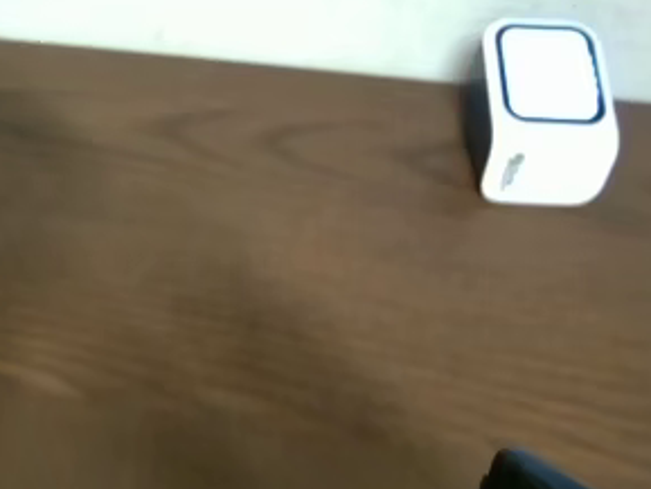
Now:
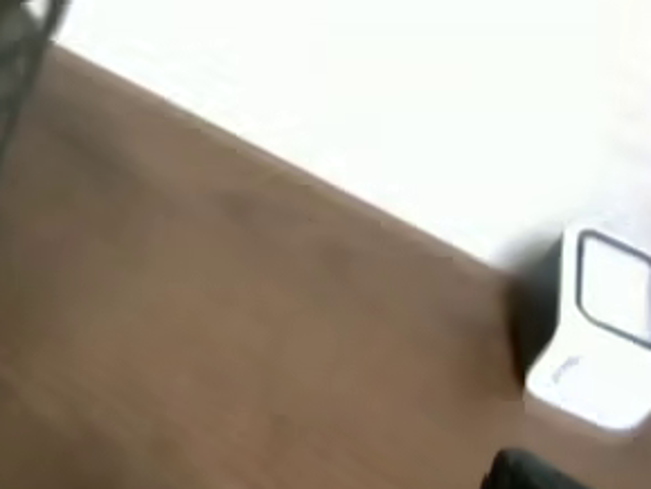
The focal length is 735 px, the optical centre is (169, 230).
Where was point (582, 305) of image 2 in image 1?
[510, 106]
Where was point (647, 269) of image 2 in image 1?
[577, 37]
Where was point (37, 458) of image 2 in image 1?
[49, 428]
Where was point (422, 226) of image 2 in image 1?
[363, 69]
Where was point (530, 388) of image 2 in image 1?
[487, 196]
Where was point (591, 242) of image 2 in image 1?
[510, 36]
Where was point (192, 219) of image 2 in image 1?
[137, 160]
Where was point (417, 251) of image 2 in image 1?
[362, 97]
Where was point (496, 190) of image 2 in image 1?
[415, 12]
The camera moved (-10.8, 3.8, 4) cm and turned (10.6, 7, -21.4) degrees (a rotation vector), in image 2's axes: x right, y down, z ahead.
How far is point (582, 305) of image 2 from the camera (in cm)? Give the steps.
In image 1: (510, 106)
Lens distortion: small
Corrected for the turn = (510, 106) rotated by (-10.6, -7, 21.4) degrees = (404, 353)
Disparity in x = 404 - 582 = -178 px
Pixels from centre = 404 - 169 = 235 px
Depth = (focal length × move right - pixels from centre × move ahead) / disparity = (735 × (-10.8) - 235 × 4) / (-178) = (-7938 - 940) / (-178) = -8878 / (-178) = 49.9 cm
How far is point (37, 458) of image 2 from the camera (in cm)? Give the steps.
In image 1: (49, 428)
Lens distortion: small
Corrected for the turn = (49, 428) rotated by (-10.6, -7, 21.4) degrees = (-153, 507)
Disparity in x = -153 - 37 = -190 px
Pixels from centre = -153 - 169 = -322 px
Depth = (focal length × move right - pixels from centre × move ahead) / disparity = (735 × (-10.8) - (-322) × 4) / (-190) = (-7938 - (-1288)) / (-190) = -6650 / (-190) = 35.0 cm
